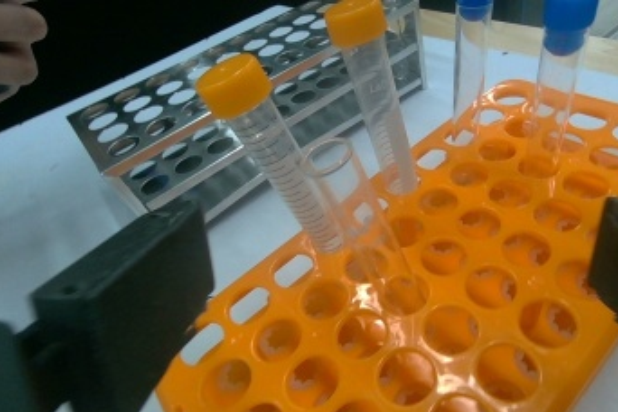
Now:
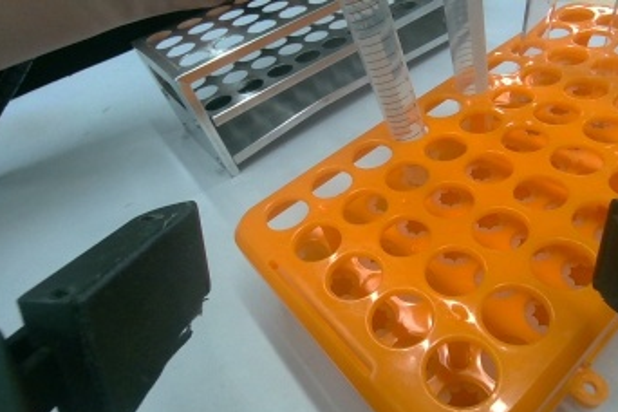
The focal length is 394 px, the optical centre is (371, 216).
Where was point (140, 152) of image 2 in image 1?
[83, 221]
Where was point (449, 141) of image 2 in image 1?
[371, 252]
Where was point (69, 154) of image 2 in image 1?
[9, 221]
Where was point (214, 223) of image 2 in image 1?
hidden
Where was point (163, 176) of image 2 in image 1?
hidden
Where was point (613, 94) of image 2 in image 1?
[535, 201]
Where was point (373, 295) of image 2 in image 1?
out of view
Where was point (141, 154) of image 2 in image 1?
[84, 224]
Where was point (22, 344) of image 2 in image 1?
on the gripper
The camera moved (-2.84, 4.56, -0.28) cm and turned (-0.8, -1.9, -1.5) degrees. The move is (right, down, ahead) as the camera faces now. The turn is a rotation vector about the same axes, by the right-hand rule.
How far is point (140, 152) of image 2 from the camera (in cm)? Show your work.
Match in image 1: (83, 221)
Lens distortion: small
Without the rotation = (83, 221) rotated by (0.8, 1.9, 1.5) degrees = (103, 208)
Disparity in y = 208 - 152 = 56 px
Pixels from centre = 208 - 216 = -8 px
Depth = (focal length * move down - pixels from centre * move ahead) / disparity = (394 * 4.56 - (-8) * (-0.28)) / 56 = (1796.64 - 2.24) / 56 = 1794.4 / 56 = 32.0 cm
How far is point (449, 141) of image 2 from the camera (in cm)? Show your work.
Match in image 1: (371, 252)
Lens distortion: small
Without the rotation = (371, 252) rotated by (0.8, 1.9, 1.5) degrees = (383, 247)
Disparity in y = 247 - 141 = 106 px
Pixels from centre = 247 - 216 = 31 px
Depth = (focal length * move down - pixels from centre * move ahead) / disparity = (394 * 4.56 - 31 * (-0.28)) / 106 = (1796.64 - (-8.68)) / 106 = 1805.32 / 106 = 17.0 cm
